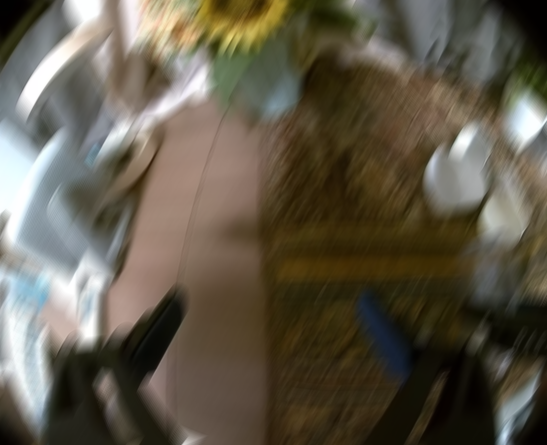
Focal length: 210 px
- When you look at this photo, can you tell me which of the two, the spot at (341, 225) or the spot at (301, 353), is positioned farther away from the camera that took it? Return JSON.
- {"estimate": "spot at (341, 225)"}
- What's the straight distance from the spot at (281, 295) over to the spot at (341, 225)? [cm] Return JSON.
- {"estimate_cm": 10}
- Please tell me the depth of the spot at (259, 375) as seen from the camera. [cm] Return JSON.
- {"estimate_cm": 17}
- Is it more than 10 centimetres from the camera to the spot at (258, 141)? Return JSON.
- {"estimate": true}
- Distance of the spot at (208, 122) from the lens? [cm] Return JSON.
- {"estimate_cm": 34}
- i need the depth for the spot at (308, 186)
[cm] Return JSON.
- {"estimate_cm": 25}
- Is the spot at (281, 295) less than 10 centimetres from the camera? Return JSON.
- {"estimate": false}
